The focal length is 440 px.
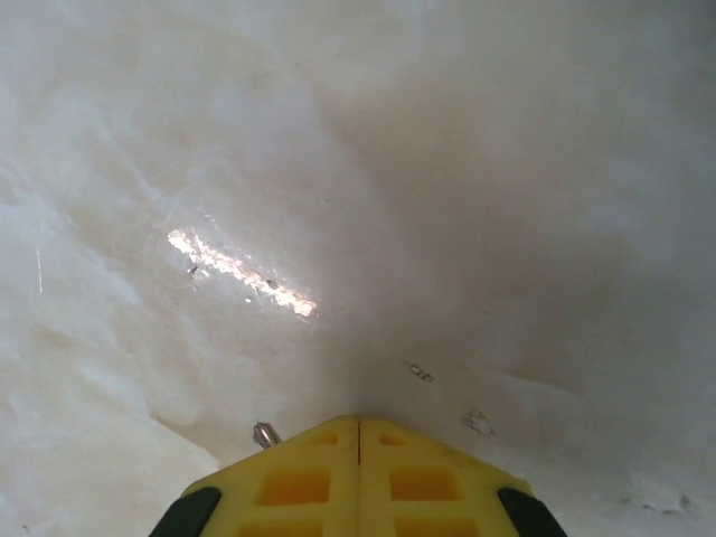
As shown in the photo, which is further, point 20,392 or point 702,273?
point 20,392

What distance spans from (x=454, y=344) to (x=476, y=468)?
0.024m

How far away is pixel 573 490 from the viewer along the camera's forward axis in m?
0.089

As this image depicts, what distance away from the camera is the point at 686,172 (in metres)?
0.072

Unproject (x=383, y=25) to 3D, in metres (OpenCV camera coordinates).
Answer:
(0.004, -0.042, 0.074)

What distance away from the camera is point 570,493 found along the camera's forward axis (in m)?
0.090

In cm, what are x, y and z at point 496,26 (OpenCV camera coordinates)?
(2.2, -4.0, 7.1)

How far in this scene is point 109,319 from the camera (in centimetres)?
9.7

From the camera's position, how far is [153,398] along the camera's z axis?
0.100 metres

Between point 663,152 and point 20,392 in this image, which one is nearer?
point 663,152

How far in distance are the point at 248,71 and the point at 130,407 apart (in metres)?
0.079

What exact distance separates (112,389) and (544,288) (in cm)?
9.7

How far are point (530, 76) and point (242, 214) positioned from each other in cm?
5.7

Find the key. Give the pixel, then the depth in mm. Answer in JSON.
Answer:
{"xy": [265, 434], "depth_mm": 98}

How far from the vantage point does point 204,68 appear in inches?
3.16

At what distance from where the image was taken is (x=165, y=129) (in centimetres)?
8.4

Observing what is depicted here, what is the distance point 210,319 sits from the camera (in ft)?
0.305
